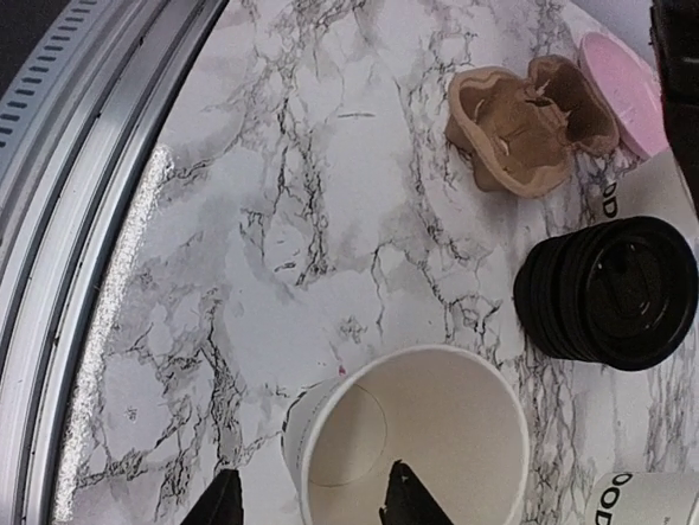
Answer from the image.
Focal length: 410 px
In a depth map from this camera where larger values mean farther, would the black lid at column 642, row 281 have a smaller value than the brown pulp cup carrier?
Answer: yes
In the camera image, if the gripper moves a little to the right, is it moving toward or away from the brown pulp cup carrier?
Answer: toward
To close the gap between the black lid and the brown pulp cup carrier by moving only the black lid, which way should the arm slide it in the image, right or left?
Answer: left
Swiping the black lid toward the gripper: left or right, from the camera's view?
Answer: left
